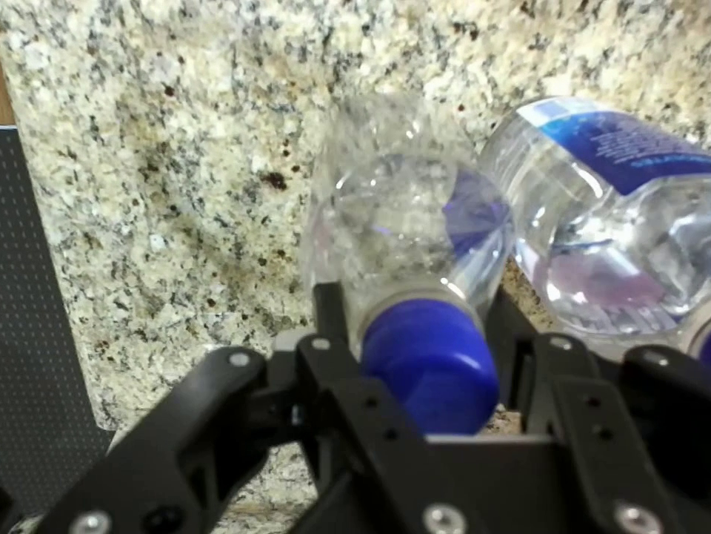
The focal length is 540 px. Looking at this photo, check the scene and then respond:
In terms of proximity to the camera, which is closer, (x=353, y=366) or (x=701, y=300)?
(x=353, y=366)

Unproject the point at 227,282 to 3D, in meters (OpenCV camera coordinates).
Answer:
(-0.074, 0.009, 0.307)

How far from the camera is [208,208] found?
285 millimetres

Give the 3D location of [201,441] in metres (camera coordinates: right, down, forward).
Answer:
(-0.027, 0.030, 0.093)

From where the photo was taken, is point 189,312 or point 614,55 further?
point 189,312

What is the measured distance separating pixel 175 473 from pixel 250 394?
2.8cm

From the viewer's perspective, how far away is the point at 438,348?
0.400ft

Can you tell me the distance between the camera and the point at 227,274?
30.4cm

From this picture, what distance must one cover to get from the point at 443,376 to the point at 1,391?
1642 millimetres

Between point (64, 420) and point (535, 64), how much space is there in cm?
158.8

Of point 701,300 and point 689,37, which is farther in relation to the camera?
point 689,37

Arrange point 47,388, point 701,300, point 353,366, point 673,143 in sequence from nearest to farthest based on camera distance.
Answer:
point 353,366 < point 701,300 < point 673,143 < point 47,388

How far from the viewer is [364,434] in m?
0.088

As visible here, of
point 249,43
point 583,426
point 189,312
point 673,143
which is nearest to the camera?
point 583,426

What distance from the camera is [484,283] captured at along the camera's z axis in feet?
0.512

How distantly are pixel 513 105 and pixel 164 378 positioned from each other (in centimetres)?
25.7

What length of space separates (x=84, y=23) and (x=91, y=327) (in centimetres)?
17.0

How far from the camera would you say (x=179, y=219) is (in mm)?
288

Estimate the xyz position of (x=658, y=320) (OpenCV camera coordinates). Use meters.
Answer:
(0.083, 0.015, 0.156)

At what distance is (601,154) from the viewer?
0.184 meters

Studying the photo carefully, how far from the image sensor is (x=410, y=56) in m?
0.256

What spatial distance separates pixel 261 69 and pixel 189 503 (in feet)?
0.718

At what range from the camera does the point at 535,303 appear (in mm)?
321
